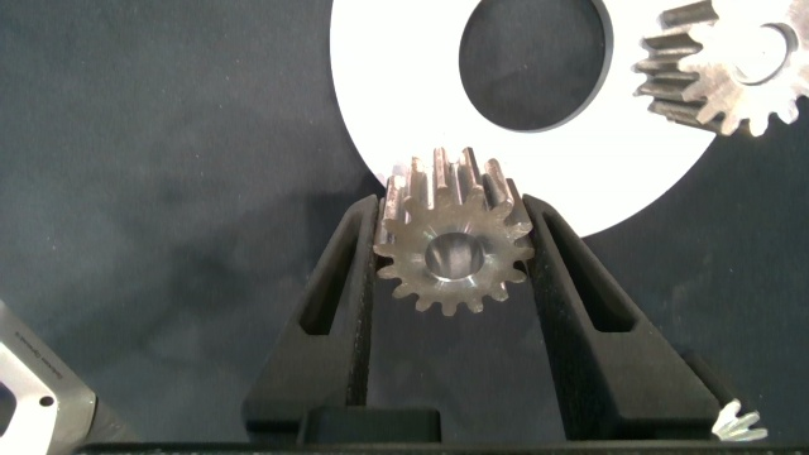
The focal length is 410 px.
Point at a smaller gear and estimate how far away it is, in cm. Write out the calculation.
Position in the image: (451, 248)
Endpoints: (377, 231), (529, 231)
Size in pixels = 529 − 377 = 152 px
Actual size ≈ 3.8 cm
Depth = focal length × actual size ÷ size in pixels = 410 × 3.8 ÷ 152 = 10.2 cm
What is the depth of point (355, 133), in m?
0.150
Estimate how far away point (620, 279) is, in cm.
16.9
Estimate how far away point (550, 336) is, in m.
0.094
